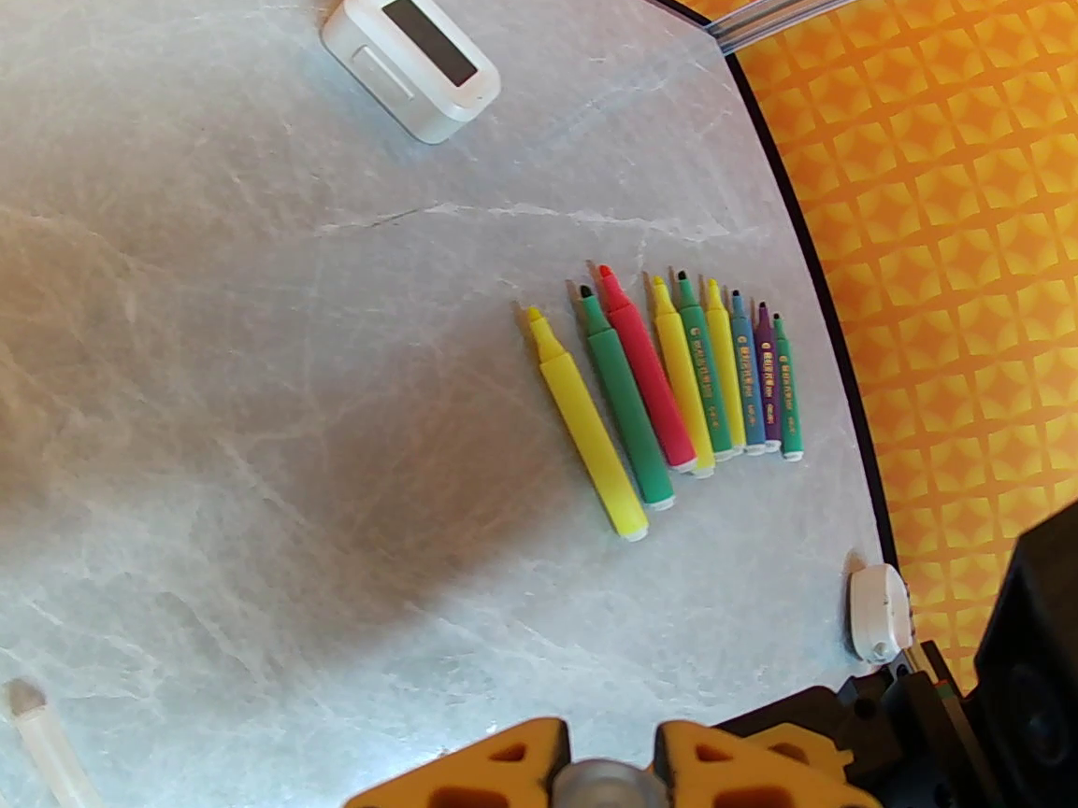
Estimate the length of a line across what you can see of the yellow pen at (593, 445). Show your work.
Real size ≈ 12.4 cm
Opposite edges: (529, 307), (638, 539)
Size in the image = √((638 − 529)² + (539 − 307)²) = 256 px
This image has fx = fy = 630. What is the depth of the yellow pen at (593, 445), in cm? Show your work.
Distance = focal length × real size ÷ size in the image = 630 × 12.4 ÷ 256 = 30.5 cm
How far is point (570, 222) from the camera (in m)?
0.33
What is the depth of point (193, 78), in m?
0.17
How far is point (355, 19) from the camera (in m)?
0.21
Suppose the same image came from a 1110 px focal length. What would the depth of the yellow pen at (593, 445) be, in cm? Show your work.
Distance = focal length × real size ÷ size in the image = 1110 × 12.4 ÷ 256 = 53.8 cm
